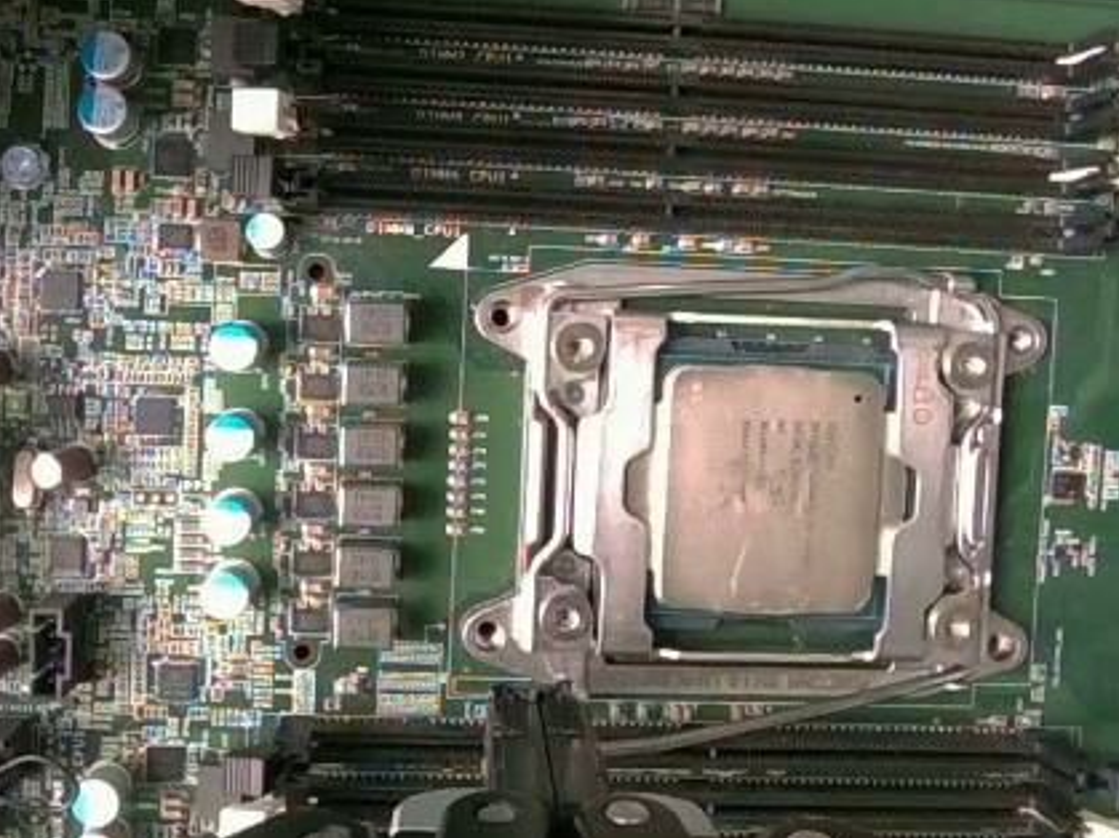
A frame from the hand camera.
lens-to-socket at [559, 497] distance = 7 inches
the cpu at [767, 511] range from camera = 7 inches
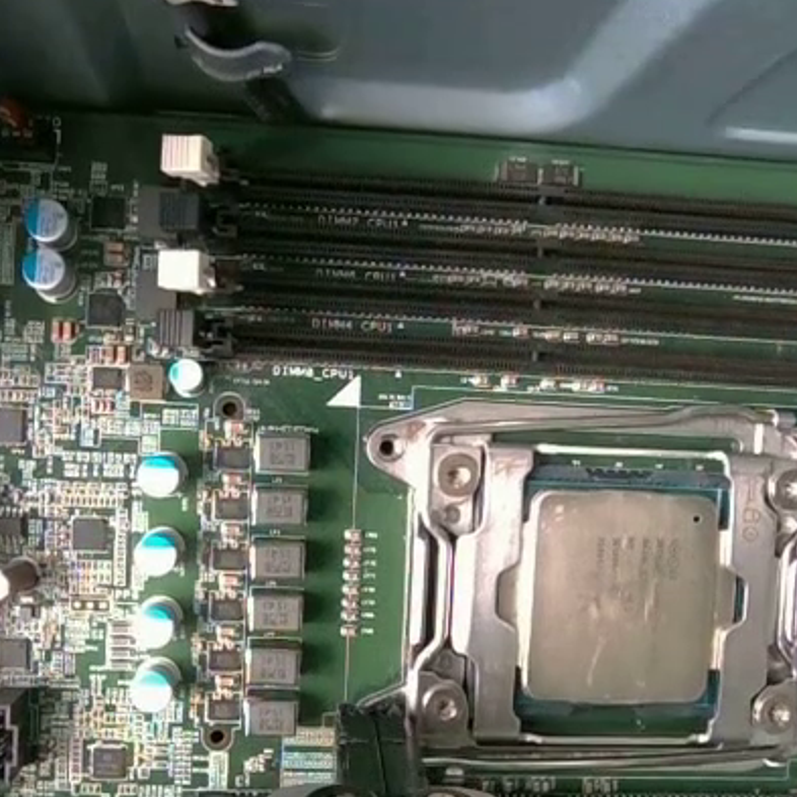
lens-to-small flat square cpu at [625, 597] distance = 6 inches
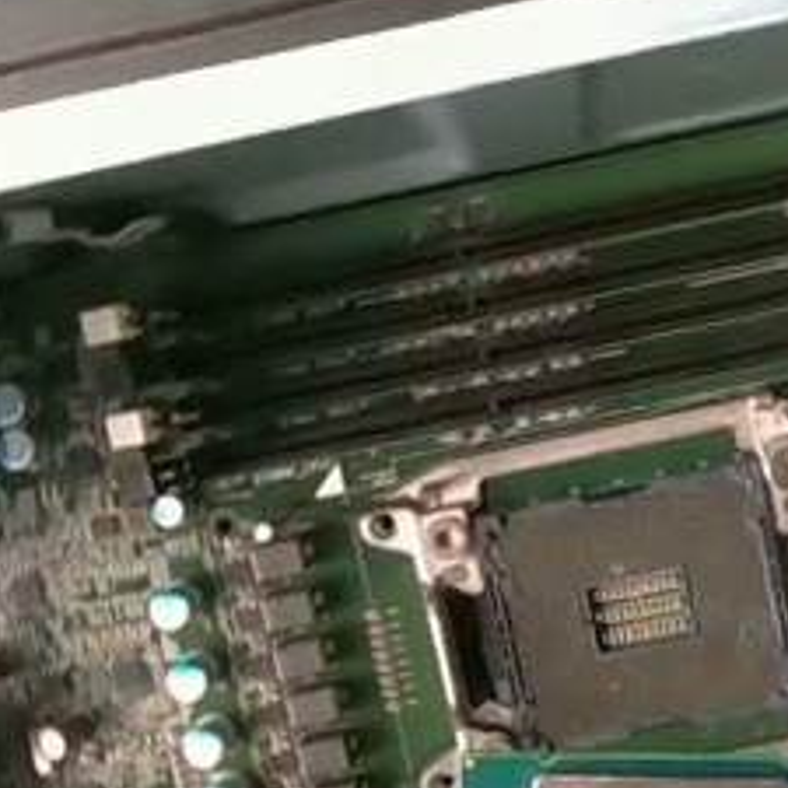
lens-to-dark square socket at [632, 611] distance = 11 inches
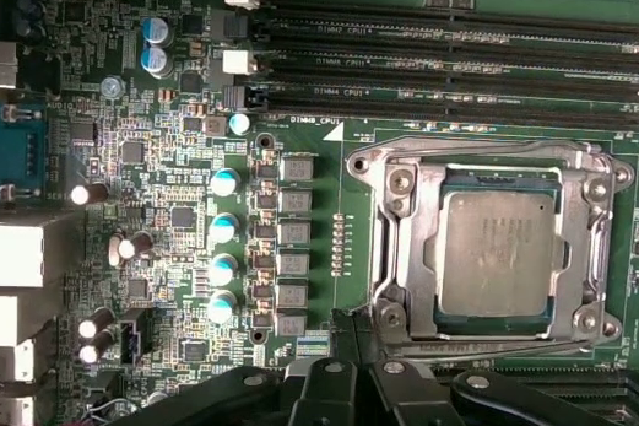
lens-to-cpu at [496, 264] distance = 7 inches
